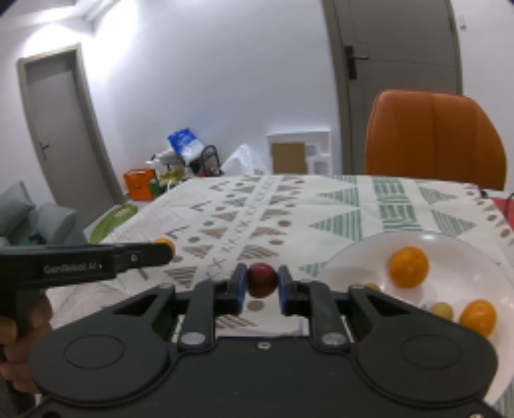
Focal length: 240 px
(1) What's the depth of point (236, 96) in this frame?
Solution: Roughly 162.4 centimeters.
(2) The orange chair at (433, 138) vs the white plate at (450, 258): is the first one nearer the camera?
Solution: No.
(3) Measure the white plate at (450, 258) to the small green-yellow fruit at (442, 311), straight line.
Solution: Roughly 6.9 centimeters.
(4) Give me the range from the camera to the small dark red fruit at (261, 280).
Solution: Roughly 12.3 centimeters.
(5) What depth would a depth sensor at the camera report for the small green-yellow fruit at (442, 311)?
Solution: Roughly 14.7 centimeters.
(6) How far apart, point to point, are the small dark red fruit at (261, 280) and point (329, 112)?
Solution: Roughly 157.9 centimeters.
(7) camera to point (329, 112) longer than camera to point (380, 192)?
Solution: Yes.
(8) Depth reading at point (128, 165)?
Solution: Roughly 241.7 centimeters.
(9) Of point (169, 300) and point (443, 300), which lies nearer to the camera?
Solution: Point (169, 300).
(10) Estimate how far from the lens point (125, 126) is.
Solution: Roughly 214.5 centimeters.
